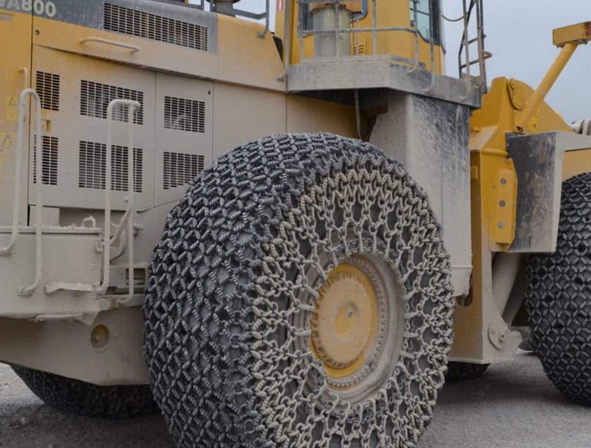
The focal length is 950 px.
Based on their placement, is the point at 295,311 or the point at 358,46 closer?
the point at 295,311

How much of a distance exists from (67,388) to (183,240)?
2511 mm

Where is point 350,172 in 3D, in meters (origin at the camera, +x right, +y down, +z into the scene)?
(0.30, -0.28, 5.10)

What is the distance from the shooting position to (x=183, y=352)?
4.64 metres

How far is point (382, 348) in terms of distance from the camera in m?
5.35

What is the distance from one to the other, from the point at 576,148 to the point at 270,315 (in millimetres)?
3753

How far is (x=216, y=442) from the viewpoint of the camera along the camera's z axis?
464 centimetres

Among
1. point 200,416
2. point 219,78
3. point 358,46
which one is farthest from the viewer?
point 358,46

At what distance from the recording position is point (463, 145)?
22.0ft

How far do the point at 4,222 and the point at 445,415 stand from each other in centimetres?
354

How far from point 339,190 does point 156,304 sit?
1106 mm

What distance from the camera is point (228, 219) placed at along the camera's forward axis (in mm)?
4659

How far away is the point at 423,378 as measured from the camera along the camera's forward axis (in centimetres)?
539

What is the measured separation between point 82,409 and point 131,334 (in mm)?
1879

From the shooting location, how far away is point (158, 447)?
6.03 m

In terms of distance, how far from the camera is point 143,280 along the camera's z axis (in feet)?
17.0

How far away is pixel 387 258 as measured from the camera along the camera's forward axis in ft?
17.3

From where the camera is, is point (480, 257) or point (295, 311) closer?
point (295, 311)

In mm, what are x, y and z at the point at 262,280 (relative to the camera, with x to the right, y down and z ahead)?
(-154, 265, 4549)

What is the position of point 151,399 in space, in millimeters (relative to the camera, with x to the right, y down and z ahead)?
(-1027, 1249, 6923)

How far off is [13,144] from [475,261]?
351cm

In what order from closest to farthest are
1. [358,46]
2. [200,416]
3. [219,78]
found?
1. [200,416]
2. [219,78]
3. [358,46]

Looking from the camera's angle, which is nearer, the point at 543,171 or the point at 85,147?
the point at 85,147
